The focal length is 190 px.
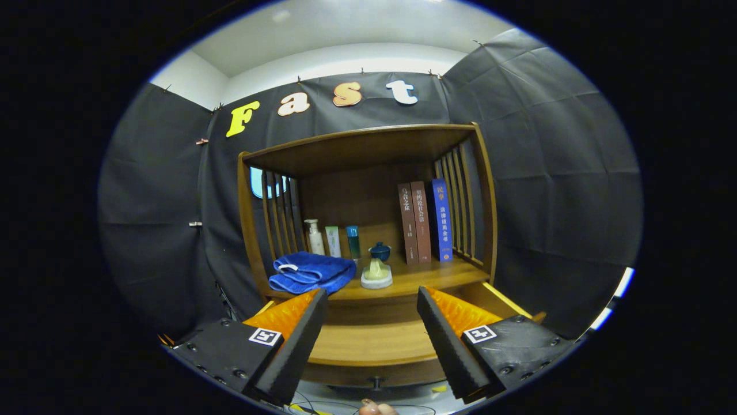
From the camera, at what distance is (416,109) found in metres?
1.006

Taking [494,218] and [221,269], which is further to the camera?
[221,269]

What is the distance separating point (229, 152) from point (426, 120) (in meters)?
1.353

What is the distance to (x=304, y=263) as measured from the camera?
45.2 centimetres

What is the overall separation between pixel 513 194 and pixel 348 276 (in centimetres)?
83.4

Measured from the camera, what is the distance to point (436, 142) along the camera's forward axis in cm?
42.5

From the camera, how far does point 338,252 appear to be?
0.624 metres

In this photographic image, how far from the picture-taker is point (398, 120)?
1003 millimetres

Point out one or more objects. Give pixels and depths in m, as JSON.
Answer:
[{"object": "white dish", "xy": [377, 285], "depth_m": 0.386}, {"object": "small dark blue lidded pot", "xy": [380, 251], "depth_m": 0.570}, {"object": "drawer", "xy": [373, 343], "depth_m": 0.316}, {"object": "folded blue towel", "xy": [311, 272], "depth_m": 0.399}, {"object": "countertop", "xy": [429, 276], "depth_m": 0.413}, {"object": "white pump bottle", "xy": [314, 236], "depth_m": 0.612}]

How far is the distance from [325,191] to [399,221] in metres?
0.310

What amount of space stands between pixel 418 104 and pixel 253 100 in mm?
1236

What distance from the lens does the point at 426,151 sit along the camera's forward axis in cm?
51.0

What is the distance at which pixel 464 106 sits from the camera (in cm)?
91.6

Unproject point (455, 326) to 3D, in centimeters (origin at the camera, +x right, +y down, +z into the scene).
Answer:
(4.4, 6.7, 7.6)

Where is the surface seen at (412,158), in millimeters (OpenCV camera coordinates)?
(133, -217, 590)

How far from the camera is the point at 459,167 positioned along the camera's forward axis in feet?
1.579

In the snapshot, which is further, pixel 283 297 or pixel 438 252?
pixel 438 252

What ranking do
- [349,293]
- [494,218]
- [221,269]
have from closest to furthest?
1. [494,218]
2. [349,293]
3. [221,269]
